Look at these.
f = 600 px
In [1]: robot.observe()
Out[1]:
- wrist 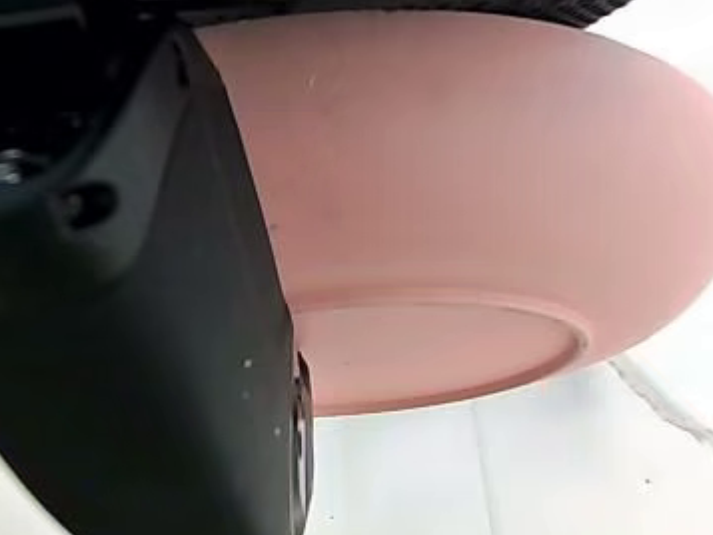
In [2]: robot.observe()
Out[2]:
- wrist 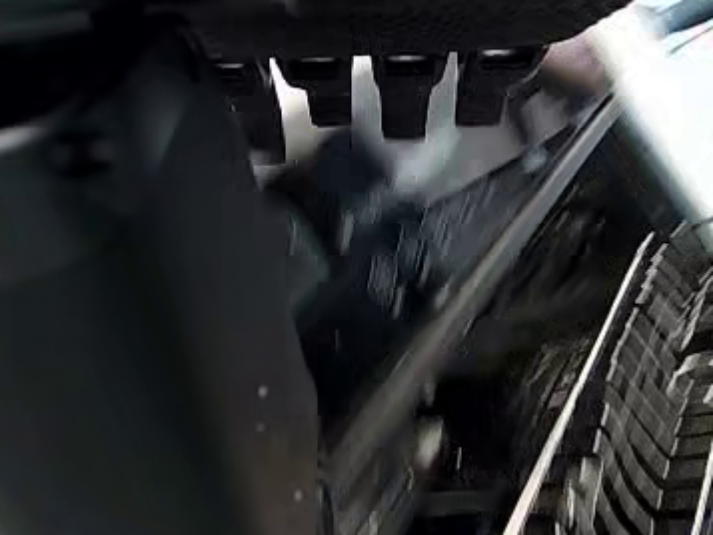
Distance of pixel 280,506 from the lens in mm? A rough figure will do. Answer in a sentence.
It's 81 mm away.

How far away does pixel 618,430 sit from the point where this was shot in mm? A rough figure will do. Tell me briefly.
Close to 409 mm.

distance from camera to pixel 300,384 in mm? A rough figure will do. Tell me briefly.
Maybe 86 mm.

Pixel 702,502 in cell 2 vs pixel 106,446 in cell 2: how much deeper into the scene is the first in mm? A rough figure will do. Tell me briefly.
by 344 mm

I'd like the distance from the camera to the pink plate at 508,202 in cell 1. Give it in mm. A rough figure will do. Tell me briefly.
Approximately 89 mm.

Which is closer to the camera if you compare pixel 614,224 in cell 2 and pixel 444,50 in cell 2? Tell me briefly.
pixel 444,50 in cell 2

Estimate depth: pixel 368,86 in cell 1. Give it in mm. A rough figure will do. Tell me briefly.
Roughly 79 mm.

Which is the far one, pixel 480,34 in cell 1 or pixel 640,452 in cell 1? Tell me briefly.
pixel 640,452 in cell 1

